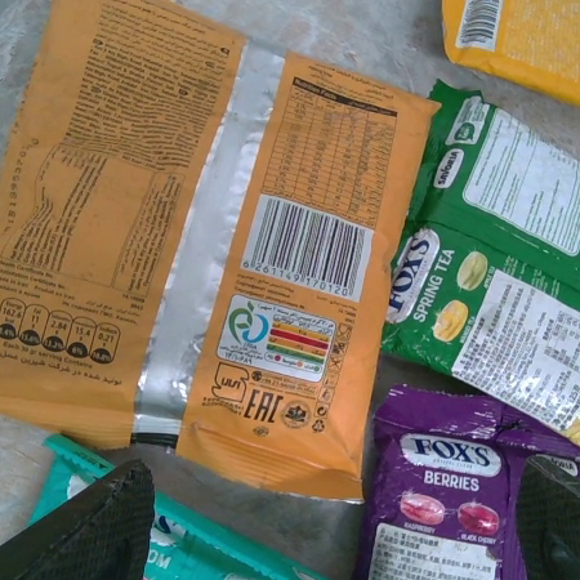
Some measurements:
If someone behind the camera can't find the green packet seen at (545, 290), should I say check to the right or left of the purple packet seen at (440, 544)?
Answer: right
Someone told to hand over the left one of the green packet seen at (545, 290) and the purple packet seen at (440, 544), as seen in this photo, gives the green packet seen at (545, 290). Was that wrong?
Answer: yes
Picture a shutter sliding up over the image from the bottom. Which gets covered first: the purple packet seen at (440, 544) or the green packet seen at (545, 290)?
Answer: the purple packet
